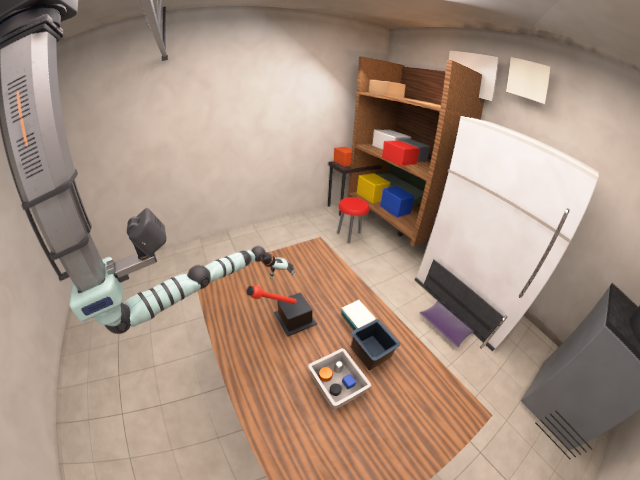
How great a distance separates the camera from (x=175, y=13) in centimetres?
166.6

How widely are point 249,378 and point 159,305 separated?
0.560 m

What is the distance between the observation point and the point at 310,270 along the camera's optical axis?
170.1 centimetres

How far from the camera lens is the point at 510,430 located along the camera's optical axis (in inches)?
51.07

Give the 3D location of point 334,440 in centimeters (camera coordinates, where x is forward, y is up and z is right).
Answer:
(83.2, -82.7, 6.0)

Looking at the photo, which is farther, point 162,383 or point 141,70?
point 141,70

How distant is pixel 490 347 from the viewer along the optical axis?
200.6cm

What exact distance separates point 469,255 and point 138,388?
3208 mm

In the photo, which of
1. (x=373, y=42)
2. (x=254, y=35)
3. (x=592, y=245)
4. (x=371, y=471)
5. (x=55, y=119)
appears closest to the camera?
(x=55, y=119)

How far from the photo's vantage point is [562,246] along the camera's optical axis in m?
1.278

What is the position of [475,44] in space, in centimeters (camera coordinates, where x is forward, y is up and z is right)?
(198.8, 229.1, 182.3)

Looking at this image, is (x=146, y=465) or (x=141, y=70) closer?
(x=146, y=465)

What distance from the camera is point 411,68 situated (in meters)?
2.871

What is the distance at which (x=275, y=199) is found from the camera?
3.680 metres

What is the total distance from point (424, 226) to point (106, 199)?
3881 millimetres

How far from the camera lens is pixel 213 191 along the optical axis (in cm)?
312.1

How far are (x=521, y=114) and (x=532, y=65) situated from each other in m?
0.582

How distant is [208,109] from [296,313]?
2.568 metres

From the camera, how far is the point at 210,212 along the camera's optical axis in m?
3.251

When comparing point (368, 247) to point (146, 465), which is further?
point (368, 247)

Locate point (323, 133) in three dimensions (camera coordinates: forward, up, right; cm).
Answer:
(347.7, 153.3, 5.0)

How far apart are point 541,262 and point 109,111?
159.83 inches

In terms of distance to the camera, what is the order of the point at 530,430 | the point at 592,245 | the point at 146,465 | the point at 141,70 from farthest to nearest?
the point at 141,70
the point at 592,245
the point at 530,430
the point at 146,465
